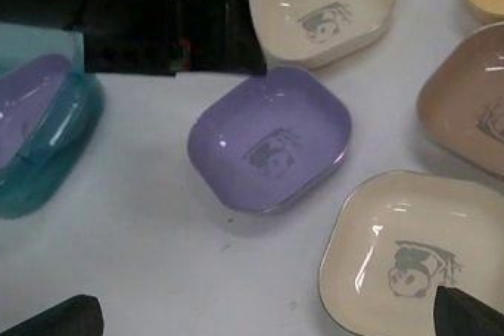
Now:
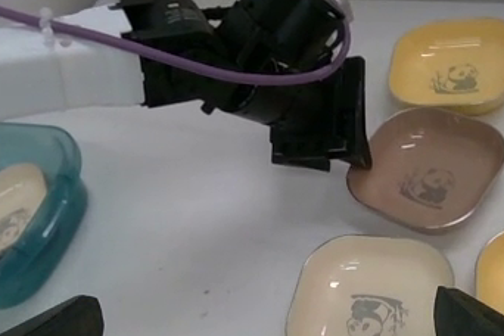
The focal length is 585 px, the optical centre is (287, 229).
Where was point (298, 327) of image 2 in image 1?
[332, 274]
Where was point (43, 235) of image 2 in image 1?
[50, 143]
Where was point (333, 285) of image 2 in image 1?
[376, 228]
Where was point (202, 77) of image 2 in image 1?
moved
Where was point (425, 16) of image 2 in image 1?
out of view
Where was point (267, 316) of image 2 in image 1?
[298, 255]
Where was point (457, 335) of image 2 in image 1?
on the gripper
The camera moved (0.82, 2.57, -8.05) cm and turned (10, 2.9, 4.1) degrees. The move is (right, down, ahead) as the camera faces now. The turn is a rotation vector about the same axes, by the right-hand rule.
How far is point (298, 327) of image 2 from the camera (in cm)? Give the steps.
Same point in image 1: (332, 274)
Lens distortion: small
Corrected for the turn = (332, 274) rotated by (-10, -2.9, -4.1) degrees = (310, 376)
Shift in y = 376 − 327 = 49 px
Pixels from centre = 376 − 229 = 147 px
Depth = (focal length × move down − pixels from centre × move ahead) ÷ shift = (585 × 2.57 − 147 × (-8.05)) ÷ 49 = (1503.45 − (-1183.35)) ÷ 49 = 2686.8 ÷ 49 = 54.8 cm
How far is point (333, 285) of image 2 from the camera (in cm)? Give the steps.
Same point in image 1: (376, 228)
Lens distortion: small
Corrected for the turn = (376, 228) rotated by (-10, -2.9, -4.1) degrees = (350, 325)
Shift in y = 325 − 285 = 40 px
Pixels from centre = 325 − 229 = 96 px
Depth = (focal length × move down − pixels from centre × move ahead) ÷ shift = (585 × 2.57 − 96 × (-8.05)) ÷ 40 = (1503.45 − (-772.8)) ÷ 40 = 2276.25 ÷ 40 = 56.9 cm
